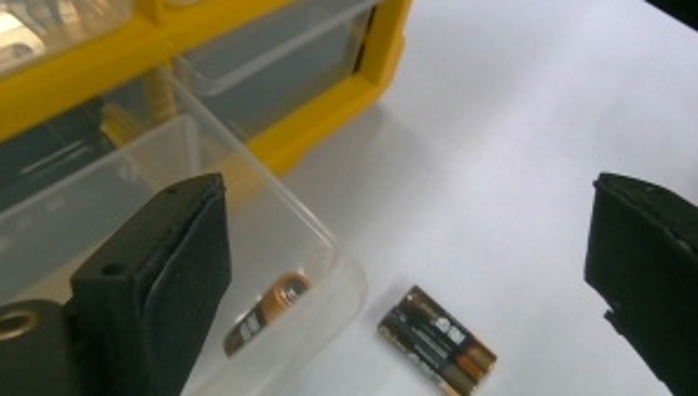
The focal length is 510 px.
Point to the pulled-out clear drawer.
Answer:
[268,230]

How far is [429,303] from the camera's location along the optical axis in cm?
23.6

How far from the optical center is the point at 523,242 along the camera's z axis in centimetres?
27.9

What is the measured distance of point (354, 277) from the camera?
14.0 cm

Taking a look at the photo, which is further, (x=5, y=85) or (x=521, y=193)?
(x=521, y=193)

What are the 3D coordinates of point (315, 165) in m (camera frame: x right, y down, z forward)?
(-0.018, -0.018, 0.279)

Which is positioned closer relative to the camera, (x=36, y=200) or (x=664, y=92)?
(x=36, y=200)

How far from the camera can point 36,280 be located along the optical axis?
0.160 meters

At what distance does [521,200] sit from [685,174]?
12.8cm

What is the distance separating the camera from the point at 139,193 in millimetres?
168

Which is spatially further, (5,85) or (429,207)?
(429,207)

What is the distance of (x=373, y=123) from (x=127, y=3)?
181 mm

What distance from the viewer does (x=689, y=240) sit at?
73 mm

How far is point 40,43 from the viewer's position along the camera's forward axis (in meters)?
0.132

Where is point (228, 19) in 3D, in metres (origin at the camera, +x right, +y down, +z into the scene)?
(-0.039, -0.058, 0.163)

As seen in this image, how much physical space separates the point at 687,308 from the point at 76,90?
0.487 ft

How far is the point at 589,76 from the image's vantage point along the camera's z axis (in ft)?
1.195

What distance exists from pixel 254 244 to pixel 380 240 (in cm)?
6.4
